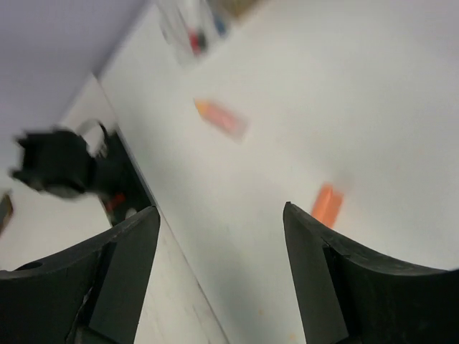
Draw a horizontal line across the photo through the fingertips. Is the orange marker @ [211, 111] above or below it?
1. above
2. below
1.
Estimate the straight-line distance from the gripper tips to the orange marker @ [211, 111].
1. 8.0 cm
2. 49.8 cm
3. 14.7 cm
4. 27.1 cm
4.
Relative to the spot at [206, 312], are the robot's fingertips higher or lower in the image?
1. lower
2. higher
2.
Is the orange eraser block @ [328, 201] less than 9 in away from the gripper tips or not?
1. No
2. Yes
2.
